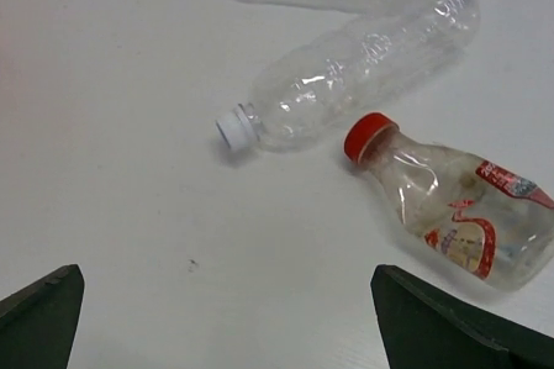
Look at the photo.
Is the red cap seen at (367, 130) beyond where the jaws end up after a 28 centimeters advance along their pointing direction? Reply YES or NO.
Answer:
NO
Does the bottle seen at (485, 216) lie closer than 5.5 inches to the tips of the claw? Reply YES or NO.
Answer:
NO
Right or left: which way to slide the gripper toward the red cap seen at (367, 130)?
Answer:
Right for the red cap seen at (367, 130).
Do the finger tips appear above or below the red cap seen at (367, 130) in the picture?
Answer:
In the picture, the finger tips are below the red cap seen at (367, 130).
